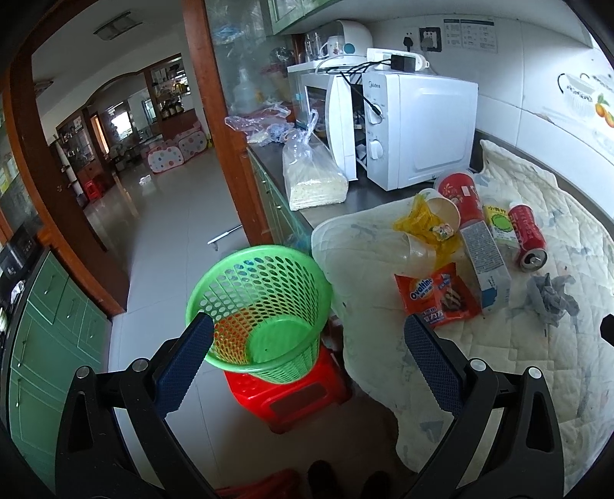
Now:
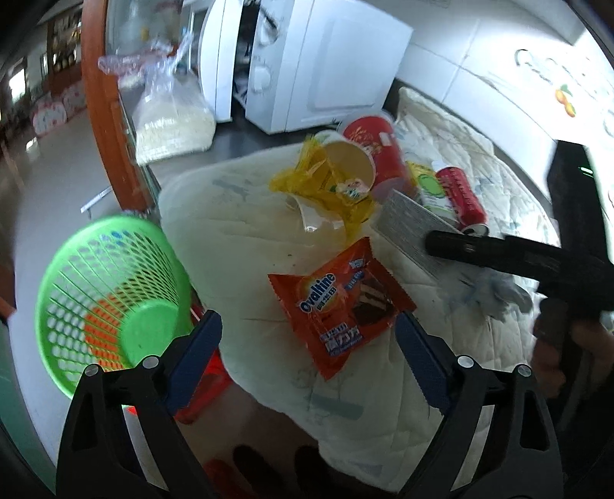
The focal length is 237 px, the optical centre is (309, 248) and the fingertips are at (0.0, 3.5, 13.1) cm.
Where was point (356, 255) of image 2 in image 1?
[445, 272]
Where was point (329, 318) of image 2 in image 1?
[426, 302]
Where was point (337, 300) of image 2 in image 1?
[432, 293]
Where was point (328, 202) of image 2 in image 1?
[428, 238]
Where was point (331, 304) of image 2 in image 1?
[428, 295]
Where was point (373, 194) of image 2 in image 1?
[459, 233]
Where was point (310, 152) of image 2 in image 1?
[418, 205]
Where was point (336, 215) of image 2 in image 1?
[432, 247]
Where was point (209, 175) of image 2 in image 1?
[348, 221]
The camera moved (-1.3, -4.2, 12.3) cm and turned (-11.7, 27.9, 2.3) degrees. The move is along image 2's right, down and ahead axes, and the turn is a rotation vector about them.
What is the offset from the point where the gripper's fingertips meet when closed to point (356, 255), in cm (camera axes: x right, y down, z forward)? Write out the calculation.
Same point in image 1: (445, 272)
Lens distortion: too large to triangulate
Depth by eye ≈ 19.4 cm
Right of the camera = (x − centre x) × depth / focal length = (356 − 309) × 19.4 / 237 = 3.8 cm
Down from the camera = (y − centre y) × depth / focal length = (255 − 248) × 19.4 / 237 = 0.6 cm
Offset = (right, down, depth) − fingertips = (3.8, 0.6, 19.4) − (0.0, 3.5, 13.1) = (3.8, -2.9, 6.3) cm
Between the fingers? no
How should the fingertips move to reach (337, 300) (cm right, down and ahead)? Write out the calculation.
Same point in image 1: (432, 293)
Lens distortion: too large to triangulate
Depth by eye ≈ 16.2 cm
Right of the camera ≈ 2.0 cm
Down from the camera ≈ 3.7 cm
Offset = (right, down, depth) − fingertips = (2.0, 3.7, 16.2) − (0.0, 3.5, 13.1) = (2.0, 0.2, 3.1) cm
Between the fingers? no
